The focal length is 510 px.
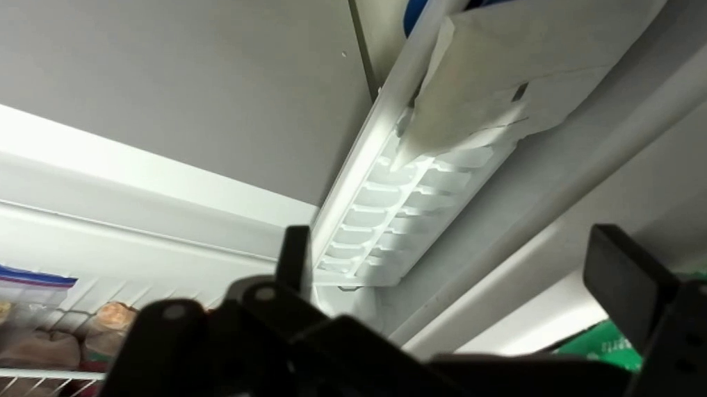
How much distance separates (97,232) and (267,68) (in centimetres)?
34.9

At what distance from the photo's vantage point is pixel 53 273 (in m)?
0.603

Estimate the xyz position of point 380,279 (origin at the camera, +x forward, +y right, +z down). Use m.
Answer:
(0.591, 0.031, 0.094)

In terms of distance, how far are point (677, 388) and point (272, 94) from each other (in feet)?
2.318

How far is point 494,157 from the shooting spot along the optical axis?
0.427m

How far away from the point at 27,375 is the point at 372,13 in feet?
3.005

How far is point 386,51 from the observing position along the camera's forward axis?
3.429 ft

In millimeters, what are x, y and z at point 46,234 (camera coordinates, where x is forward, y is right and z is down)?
(535, -321, 37)

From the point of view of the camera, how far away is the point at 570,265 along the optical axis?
0.600 feet

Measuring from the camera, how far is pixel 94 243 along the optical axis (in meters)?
0.565

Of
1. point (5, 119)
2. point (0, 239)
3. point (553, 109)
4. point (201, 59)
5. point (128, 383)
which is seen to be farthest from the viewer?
point (201, 59)

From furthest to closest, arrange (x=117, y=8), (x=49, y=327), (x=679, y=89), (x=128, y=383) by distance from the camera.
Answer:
1. (x=49, y=327)
2. (x=117, y=8)
3. (x=679, y=89)
4. (x=128, y=383)

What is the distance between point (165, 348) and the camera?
0.314 feet

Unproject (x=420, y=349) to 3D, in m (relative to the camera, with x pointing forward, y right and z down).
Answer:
(0.288, 0.038, 0.085)

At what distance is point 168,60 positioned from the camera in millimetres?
629

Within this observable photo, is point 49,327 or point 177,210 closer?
point 177,210

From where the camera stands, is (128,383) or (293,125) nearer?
(128,383)

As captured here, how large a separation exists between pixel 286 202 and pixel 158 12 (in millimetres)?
298

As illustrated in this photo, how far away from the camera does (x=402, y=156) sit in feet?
1.103

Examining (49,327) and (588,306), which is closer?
(588,306)

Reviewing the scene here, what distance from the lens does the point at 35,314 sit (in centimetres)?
68.1

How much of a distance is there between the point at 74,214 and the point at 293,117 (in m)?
0.321

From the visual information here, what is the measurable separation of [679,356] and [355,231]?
0.408 metres
